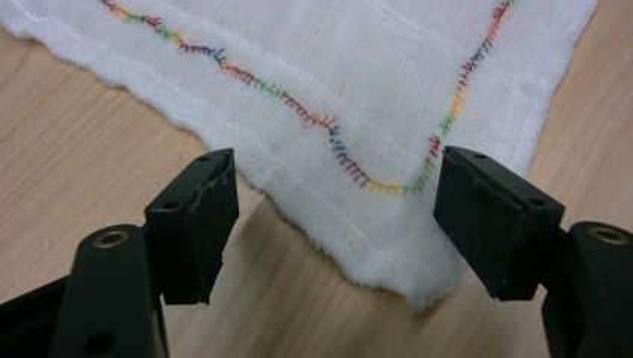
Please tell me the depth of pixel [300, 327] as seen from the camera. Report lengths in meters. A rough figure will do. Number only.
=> 0.10
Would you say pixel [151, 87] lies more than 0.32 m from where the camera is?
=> no
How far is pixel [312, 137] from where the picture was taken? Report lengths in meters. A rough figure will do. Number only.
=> 0.12
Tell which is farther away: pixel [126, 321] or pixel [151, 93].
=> pixel [151, 93]
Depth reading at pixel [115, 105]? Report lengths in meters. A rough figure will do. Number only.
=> 0.13
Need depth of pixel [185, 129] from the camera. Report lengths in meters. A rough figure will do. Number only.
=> 0.12
